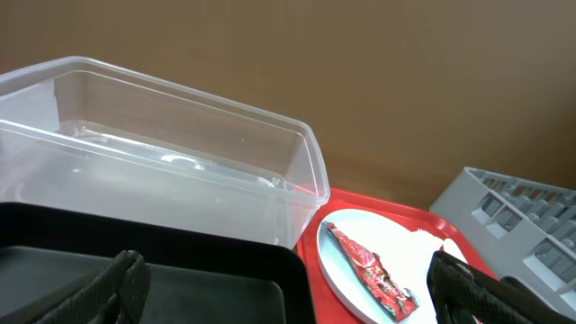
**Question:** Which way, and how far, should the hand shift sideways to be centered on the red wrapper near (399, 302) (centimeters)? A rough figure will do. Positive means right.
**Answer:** 12

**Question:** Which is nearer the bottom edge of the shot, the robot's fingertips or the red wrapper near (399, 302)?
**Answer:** the red wrapper near (399, 302)

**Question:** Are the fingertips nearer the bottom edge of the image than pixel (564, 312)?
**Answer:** no

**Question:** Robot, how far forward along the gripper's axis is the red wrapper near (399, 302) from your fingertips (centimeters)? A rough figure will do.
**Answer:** 14

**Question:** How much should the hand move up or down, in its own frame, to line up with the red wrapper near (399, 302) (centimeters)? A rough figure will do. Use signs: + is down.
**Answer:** 20

